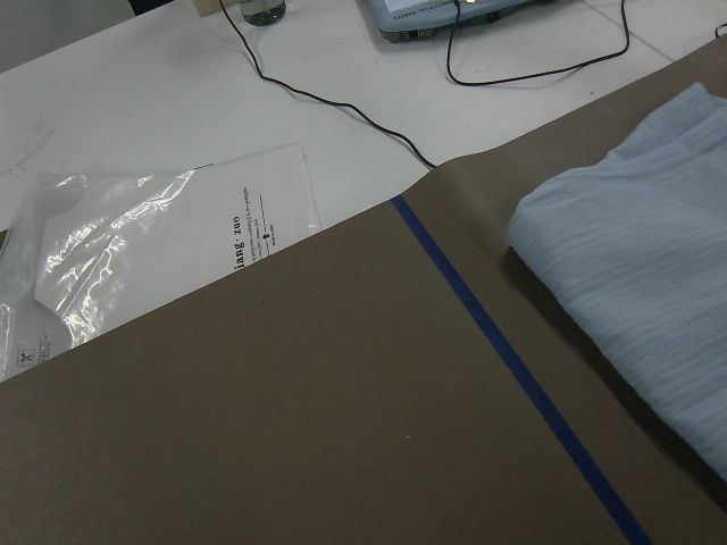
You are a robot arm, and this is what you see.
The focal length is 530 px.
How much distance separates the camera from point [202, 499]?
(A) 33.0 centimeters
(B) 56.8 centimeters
(A)
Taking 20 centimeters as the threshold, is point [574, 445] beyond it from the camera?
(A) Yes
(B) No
(A)
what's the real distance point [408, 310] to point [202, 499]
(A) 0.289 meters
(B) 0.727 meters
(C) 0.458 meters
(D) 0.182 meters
(D)
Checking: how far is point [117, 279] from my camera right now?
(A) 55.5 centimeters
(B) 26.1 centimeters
(A)
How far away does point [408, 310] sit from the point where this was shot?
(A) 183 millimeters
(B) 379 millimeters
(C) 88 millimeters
(B)
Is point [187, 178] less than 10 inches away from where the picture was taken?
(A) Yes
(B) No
(B)
